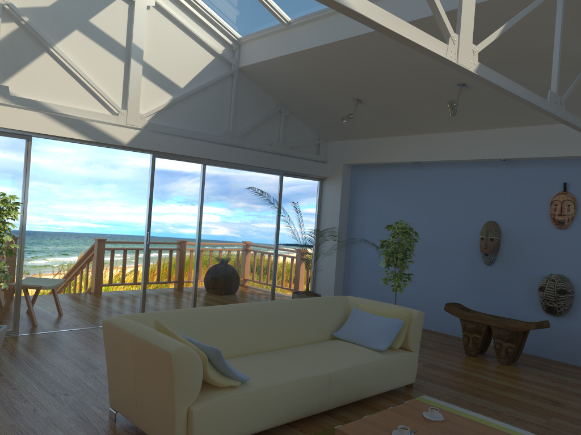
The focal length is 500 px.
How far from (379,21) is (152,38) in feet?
13.9

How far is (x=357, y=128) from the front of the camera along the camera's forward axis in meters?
7.06

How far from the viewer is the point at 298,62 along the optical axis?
5.97 meters

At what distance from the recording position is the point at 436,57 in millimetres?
2564

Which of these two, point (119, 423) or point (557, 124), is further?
point (557, 124)

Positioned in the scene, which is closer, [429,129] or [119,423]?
[119,423]

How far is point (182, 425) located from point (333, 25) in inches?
169

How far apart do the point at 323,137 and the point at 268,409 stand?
17.4 ft

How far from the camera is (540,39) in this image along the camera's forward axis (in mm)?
4334

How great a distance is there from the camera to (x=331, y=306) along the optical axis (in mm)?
4459

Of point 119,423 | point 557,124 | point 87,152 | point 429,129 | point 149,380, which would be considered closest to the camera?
point 149,380

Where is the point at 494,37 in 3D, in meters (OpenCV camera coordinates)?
(1.20, -1.06, 2.96)

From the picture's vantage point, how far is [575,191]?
541cm

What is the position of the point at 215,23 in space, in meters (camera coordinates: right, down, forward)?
(-0.93, -2.43, 6.28)

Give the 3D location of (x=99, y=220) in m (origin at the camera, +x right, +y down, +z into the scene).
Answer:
(-4.48, 0.06, 11.81)

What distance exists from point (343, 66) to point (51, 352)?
4.19 m

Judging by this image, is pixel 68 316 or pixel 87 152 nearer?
pixel 68 316

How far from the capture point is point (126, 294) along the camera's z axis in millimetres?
7617

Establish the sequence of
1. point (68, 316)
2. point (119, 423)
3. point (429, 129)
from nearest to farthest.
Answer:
point (119, 423)
point (68, 316)
point (429, 129)

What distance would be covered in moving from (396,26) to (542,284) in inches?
165

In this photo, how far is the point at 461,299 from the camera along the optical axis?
6295 millimetres

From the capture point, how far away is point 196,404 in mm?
2712

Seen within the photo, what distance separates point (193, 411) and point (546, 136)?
4725 millimetres
